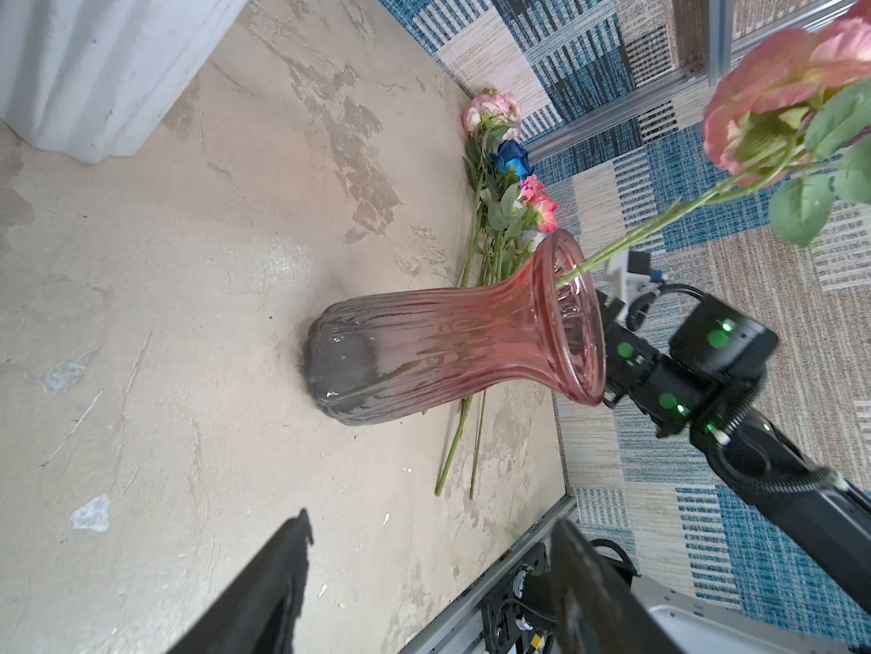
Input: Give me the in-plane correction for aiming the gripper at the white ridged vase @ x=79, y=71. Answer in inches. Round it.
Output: Left by 6 in, up by 4 in
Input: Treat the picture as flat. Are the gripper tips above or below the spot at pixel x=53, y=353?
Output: Below
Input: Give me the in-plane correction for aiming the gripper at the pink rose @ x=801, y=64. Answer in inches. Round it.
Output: Right by 8 in, up by 4 in
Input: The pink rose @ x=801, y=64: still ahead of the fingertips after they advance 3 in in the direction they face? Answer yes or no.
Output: Yes
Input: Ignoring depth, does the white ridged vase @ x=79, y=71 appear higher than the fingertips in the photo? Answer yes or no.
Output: Yes
